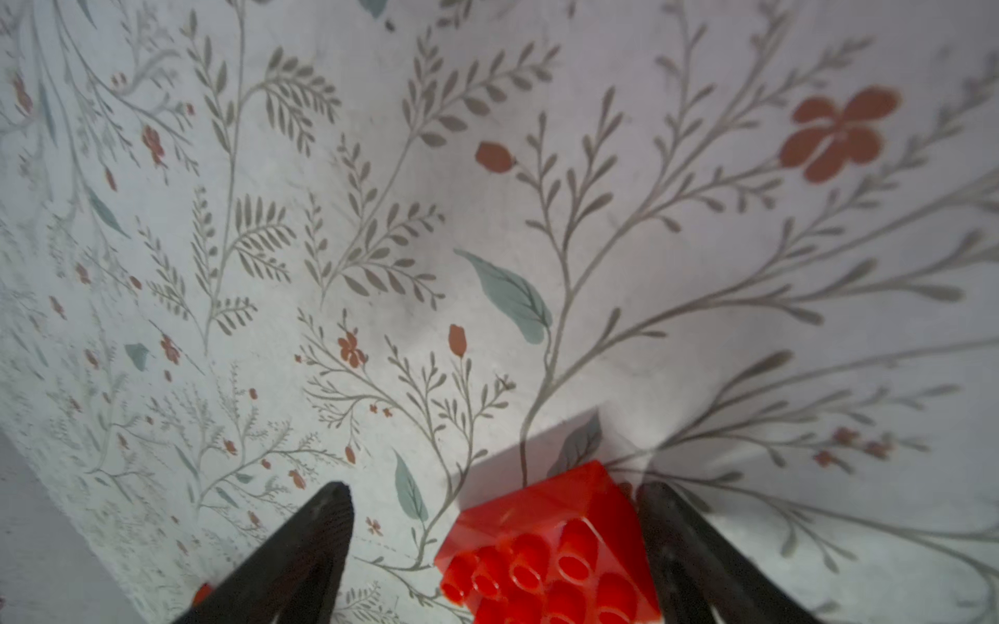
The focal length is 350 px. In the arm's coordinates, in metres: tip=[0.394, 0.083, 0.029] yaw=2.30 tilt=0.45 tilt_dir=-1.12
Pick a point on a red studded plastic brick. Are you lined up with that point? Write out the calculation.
Red studded plastic brick: at (542, 553)
Where the gripper would land: (522, 455)
Gap right in the image ≈ 0.013 m
Gap up in the image ≈ -0.011 m
Image right, in the arm's axes = (cos(yaw), sin(yaw)) = (cos(2.30), sin(2.30)) = (-0.666, 0.746)
Image up, in the arm's axes = (-sin(yaw), cos(yaw)) = (-0.746, -0.666)
Move = gap right × image right + gap up × image up = 0.013 × (-0.666, 0.746) + (-0.011) × (-0.746, -0.666) = (0.000, 0.017) m
New position = tip + move = (0.394, 0.083) + (0.000, 0.017) = (0.394, 0.100) m
Length of the move = √(0.000² + 0.017²) = 0.017 m
Lined up (within 0.02 m)? 0.017 < 0.02, so yes
